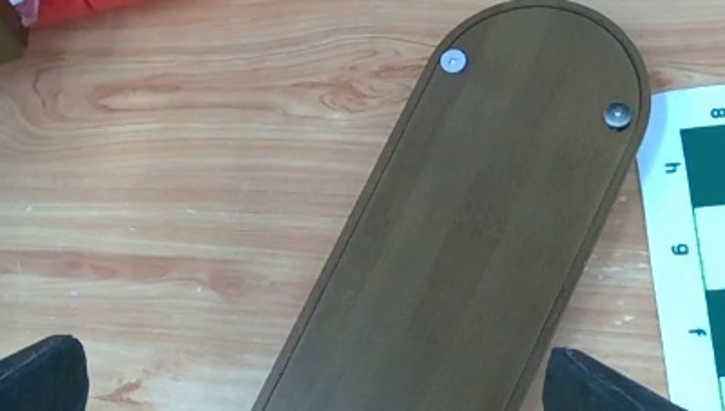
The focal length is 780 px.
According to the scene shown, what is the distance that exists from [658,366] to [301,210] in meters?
0.177

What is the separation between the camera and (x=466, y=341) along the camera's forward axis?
321 millimetres

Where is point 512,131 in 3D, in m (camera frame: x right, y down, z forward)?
(0.065, -0.032, 0.345)

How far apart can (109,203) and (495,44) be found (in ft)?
0.689

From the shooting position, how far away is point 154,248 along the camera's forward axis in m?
0.391

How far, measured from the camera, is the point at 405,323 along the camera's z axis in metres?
0.328

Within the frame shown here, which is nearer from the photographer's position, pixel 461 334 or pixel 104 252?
pixel 461 334

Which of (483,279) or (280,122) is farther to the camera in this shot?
(280,122)

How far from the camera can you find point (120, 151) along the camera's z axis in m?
0.413

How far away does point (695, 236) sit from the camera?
0.340 m

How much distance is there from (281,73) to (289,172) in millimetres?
55

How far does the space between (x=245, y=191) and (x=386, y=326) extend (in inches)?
4.32

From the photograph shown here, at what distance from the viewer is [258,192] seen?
38.9 cm

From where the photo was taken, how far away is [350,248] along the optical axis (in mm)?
343

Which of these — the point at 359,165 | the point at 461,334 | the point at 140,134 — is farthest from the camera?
the point at 140,134

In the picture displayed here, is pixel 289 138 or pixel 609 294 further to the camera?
pixel 289 138

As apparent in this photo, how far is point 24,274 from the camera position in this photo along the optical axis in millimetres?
402

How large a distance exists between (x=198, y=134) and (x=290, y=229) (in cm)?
7.4

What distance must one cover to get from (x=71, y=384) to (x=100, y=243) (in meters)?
0.273

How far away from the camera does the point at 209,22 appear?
42.5cm

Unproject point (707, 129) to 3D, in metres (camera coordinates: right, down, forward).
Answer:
(0.154, -0.033, 0.354)

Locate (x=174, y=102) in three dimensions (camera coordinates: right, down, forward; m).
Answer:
(-0.100, -0.054, 0.414)

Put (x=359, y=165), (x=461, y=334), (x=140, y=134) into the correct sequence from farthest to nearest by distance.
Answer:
(x=140, y=134) → (x=359, y=165) → (x=461, y=334)
